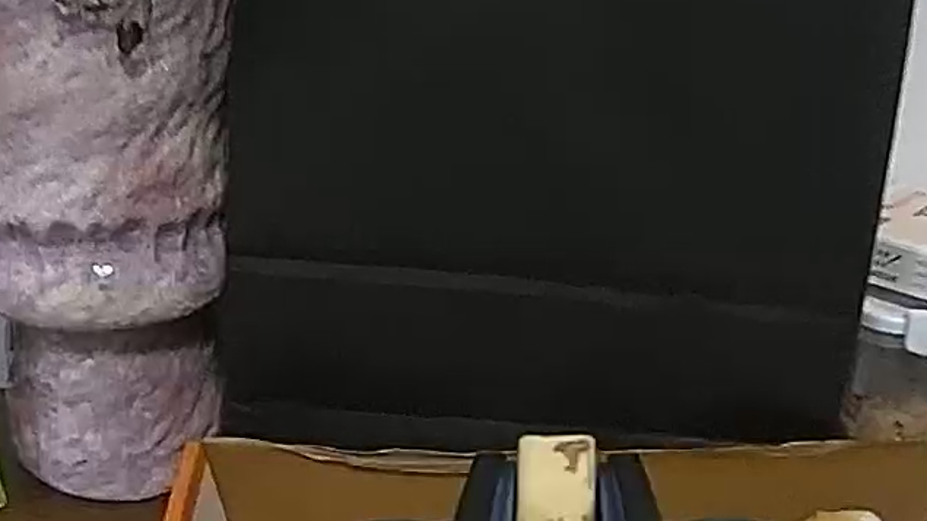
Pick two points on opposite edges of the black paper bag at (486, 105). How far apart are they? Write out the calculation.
Actual span ≈ 25.0 cm
Opposite edges: (229, 77), (891, 150)
Span in the image = √((891 − 229)² + (150 − 77)²) = 666 px
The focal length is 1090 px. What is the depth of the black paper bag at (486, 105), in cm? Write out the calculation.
Depth = focal length × actual span ÷ span in the image = 1090 × 25.0 ÷ 666 = 40.9 cm
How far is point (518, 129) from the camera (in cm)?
40.2
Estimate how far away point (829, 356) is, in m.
0.425
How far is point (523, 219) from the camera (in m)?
0.413
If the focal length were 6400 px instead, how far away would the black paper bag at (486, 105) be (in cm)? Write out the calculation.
Depth = focal length × actual span ÷ span in the image = 6400 × 25.0 ÷ 666 = 240.2 cm
